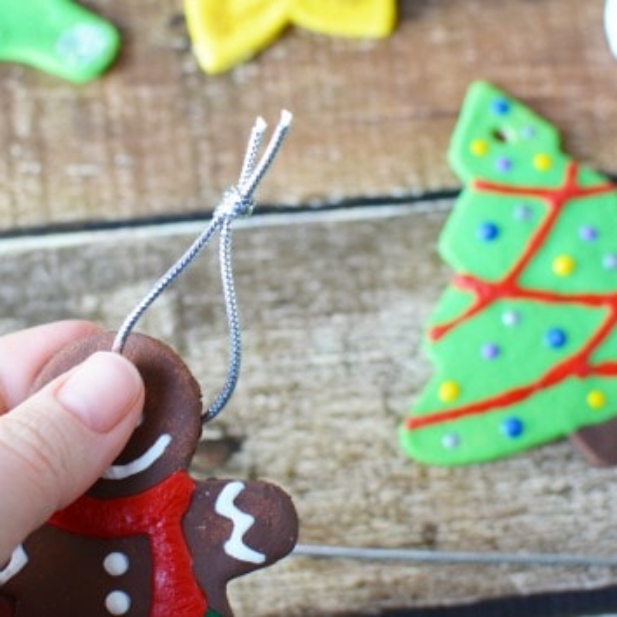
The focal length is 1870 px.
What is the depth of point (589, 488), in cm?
42.5
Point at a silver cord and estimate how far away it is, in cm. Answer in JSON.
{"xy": [220, 225], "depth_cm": 33.8}
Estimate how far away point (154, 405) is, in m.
0.328
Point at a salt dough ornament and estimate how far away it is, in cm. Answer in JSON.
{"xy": [562, 302], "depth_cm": 43.8}
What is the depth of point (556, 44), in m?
0.469
